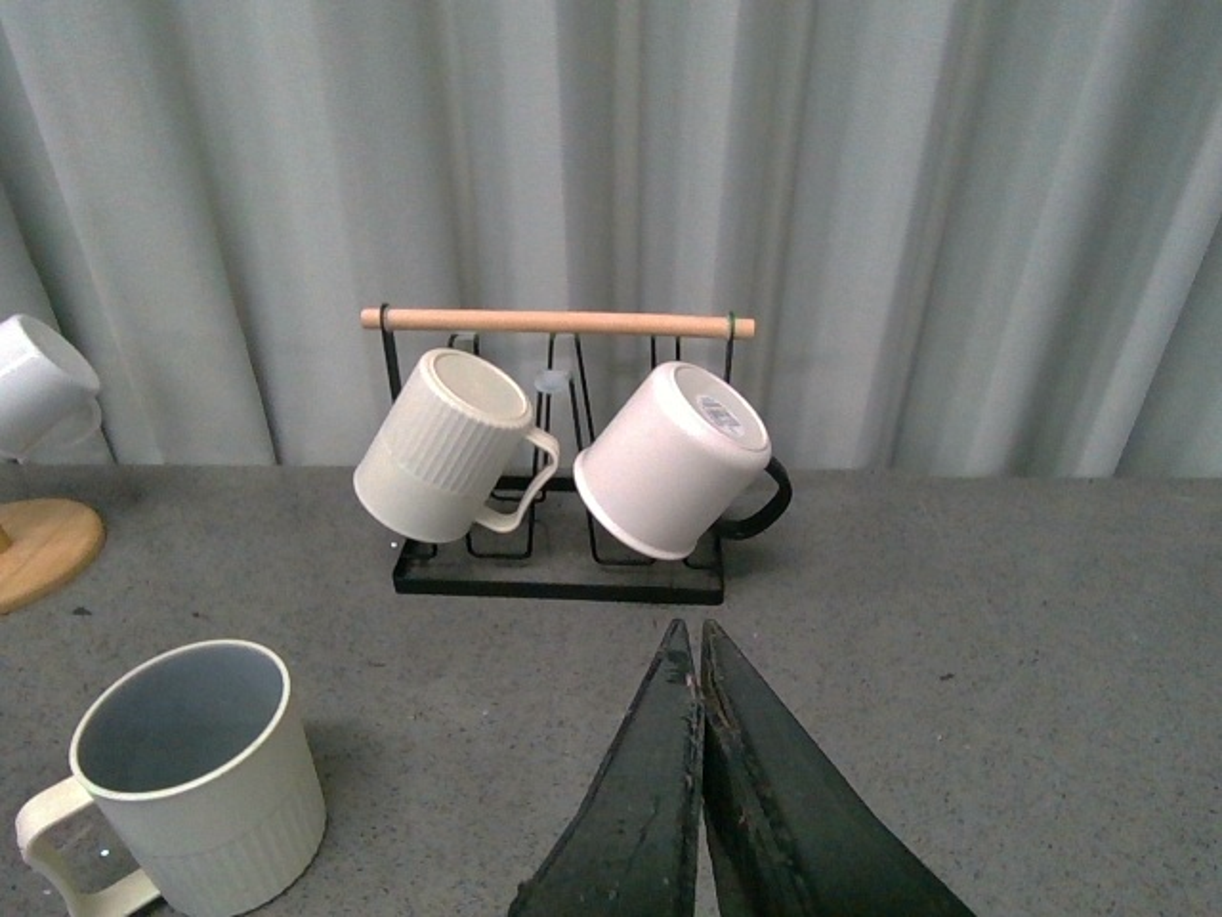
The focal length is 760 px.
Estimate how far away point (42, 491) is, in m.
0.621
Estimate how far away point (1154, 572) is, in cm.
55.3
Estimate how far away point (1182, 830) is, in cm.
37.6
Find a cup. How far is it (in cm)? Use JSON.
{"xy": [455, 425], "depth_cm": 42.5}
